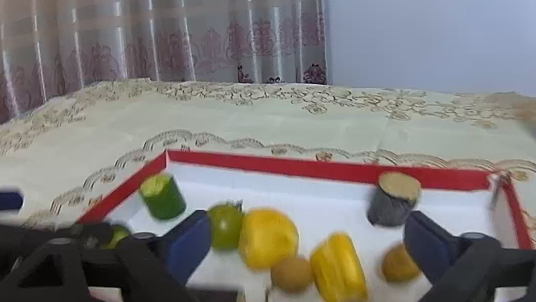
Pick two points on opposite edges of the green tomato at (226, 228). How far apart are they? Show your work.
Real size ≈ 3.3 cm
Endpoints: (224, 203), (229, 249)
Size in pixels = sqrt((229 - 224)^2 + (249 - 203)^2) = 46 px
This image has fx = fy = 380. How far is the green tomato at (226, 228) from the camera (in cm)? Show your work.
Distance from the camera = focal length * real size / size in pixels = 380 * 3.3 / 46 = 27.3 cm
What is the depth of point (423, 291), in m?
0.219
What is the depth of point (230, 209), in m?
0.264
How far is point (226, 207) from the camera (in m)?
0.264
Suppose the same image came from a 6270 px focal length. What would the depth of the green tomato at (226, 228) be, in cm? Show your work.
Distance from the camera = focal length * real size / size in pixels = 6270 * 3.3 / 46 = 449.8 cm
